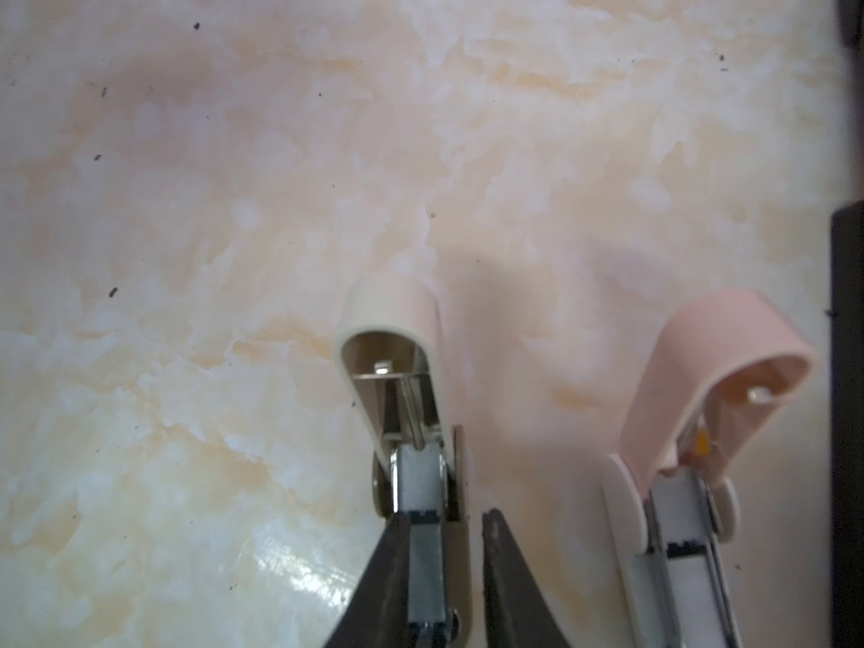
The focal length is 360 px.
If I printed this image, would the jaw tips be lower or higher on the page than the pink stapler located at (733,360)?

lower

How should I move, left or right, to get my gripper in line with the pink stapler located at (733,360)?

right

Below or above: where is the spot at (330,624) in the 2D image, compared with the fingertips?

below

